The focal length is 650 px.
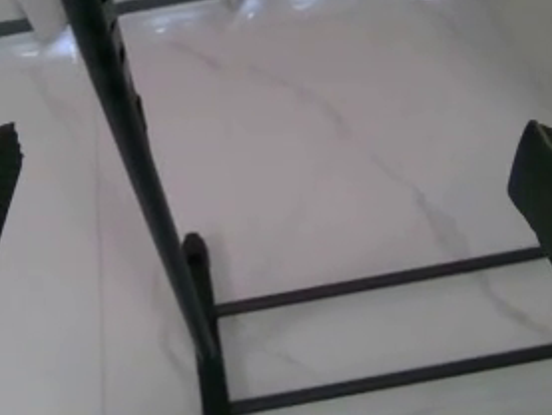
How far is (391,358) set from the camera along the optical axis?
2.914ft

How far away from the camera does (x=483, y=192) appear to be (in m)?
1.038

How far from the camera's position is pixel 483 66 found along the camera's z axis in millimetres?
1191

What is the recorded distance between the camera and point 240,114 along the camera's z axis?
3.755ft

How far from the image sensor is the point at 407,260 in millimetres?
971

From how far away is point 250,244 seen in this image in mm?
993

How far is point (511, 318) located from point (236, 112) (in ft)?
1.809

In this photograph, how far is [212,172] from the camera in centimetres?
107.4

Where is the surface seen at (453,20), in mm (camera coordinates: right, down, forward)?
(341, -361, 1263)

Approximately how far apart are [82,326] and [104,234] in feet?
0.511

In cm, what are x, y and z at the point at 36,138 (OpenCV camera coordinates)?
(-43.0, -12.3, 112.3)

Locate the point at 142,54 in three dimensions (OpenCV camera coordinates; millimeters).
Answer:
(-261, -298, 1231)

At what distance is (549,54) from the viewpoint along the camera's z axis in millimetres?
1206

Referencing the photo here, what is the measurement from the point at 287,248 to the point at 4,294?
0.432 meters

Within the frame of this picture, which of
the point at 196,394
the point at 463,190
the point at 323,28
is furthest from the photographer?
the point at 323,28

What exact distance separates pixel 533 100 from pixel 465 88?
112 millimetres

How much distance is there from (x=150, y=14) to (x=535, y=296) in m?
0.883

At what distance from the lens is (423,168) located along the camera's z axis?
106.6cm

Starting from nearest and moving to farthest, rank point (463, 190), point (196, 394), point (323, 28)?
1. point (196, 394)
2. point (463, 190)
3. point (323, 28)

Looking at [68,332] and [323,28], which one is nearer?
[68,332]

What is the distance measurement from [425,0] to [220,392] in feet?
2.876

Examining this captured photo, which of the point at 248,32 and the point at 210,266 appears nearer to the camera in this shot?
the point at 210,266
